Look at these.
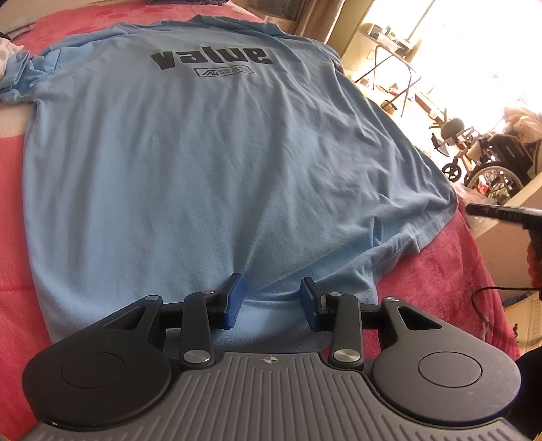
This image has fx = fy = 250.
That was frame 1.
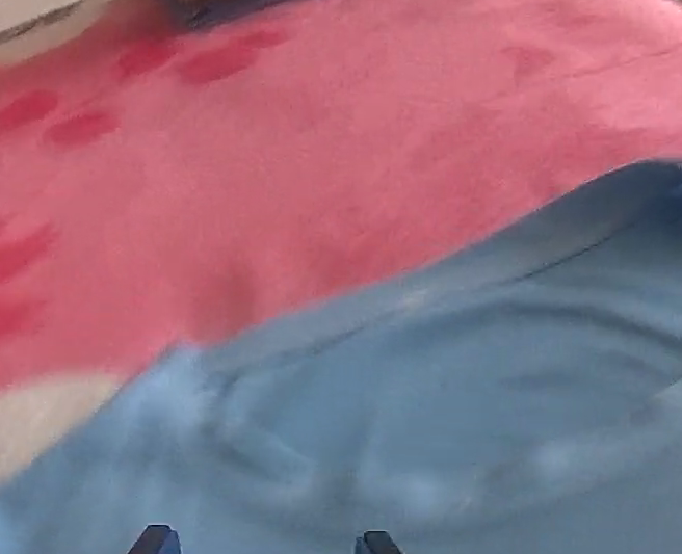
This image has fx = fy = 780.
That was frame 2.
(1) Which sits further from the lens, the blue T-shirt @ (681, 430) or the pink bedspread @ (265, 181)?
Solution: the pink bedspread
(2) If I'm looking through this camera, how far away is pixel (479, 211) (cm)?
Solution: about 30.3 centimetres
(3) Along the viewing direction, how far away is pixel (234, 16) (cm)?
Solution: about 52.3 centimetres
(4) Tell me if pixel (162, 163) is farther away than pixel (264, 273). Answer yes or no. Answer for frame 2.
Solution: yes
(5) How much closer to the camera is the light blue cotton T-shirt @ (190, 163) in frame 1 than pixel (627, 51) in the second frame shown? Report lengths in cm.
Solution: 21.0 centimetres
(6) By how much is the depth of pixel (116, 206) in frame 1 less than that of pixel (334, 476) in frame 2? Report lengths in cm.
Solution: 7.0 centimetres
